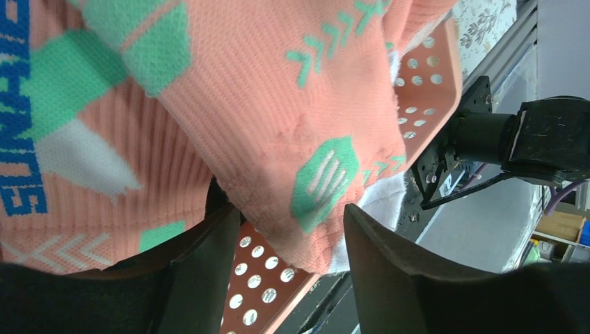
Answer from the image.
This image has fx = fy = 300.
the spot at (339, 228) z-depth: 15.9 centimetres
spatial distance the spot at (179, 147) to the spot at (367, 189): 10.5 centimetres
straight-line distance the spot at (122, 189) to the spot at (262, 258): 9.5 centimetres
